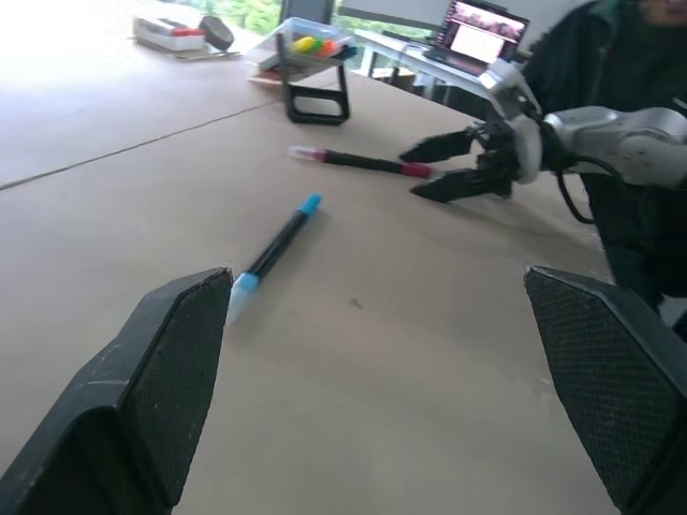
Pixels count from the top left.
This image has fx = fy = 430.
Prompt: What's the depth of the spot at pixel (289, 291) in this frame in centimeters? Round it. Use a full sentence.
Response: The camera sees the spot at pixel (289, 291) at a depth of 22 cm.

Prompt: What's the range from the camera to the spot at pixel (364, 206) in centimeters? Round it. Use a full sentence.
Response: From where the picture was taken, the spot at pixel (364, 206) is about 33 cm away.

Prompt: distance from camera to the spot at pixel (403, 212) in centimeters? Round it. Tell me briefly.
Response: The depth of the spot at pixel (403, 212) is 35 cm.

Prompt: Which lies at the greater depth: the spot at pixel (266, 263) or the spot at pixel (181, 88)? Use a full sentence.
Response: In this photo, of the spot at pixel (266, 263) and the spot at pixel (181, 88), the more distant one is the spot at pixel (181, 88).

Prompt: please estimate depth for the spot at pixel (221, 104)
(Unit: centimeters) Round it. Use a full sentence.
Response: In camera coordinates, the spot at pixel (221, 104) has a depth of 43 cm.

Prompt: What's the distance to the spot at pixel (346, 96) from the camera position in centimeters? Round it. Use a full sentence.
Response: From the lens, the spot at pixel (346, 96) is about 49 cm away.

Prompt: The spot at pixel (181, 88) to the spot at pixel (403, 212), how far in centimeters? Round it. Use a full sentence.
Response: The straight-line distance between the spot at pixel (181, 88) and the spot at pixel (403, 212) is 27 cm.

